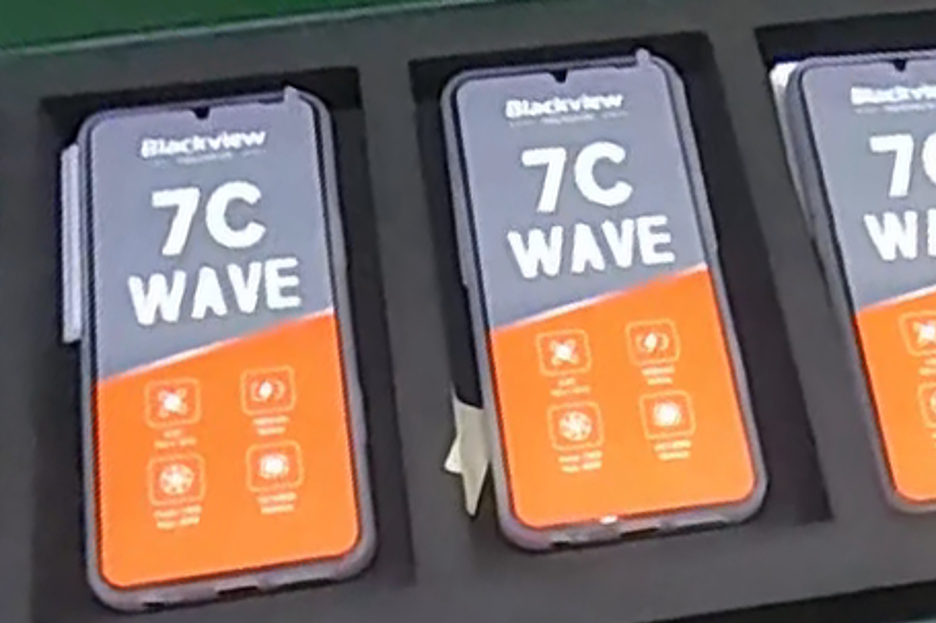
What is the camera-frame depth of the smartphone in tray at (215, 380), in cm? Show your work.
Opposite edges: (184, 104), (235, 590)
Actual span across the line of sight: about 14.7 cm
Span in pixels = sqrt((235 - 184)^2 + (590 - 104)^2) = 489 px
Focal length: about 1350 px
Distance from the camera = focal length * actual span / span in pixels = 1350 * 14.7 / 489 = 40.6 cm
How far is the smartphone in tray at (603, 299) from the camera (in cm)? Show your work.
Opposite edges: (566, 65), (638, 531)
Actual span across the line of sight: about 14.6 cm
Span in pixels = sqrt((638 - 566)^2 + (531 - 65)^2) = 472 px
Distance from the camera = focal length * actual span / span in pixels = 1350 * 14.6 / 472 = 41.8 cm
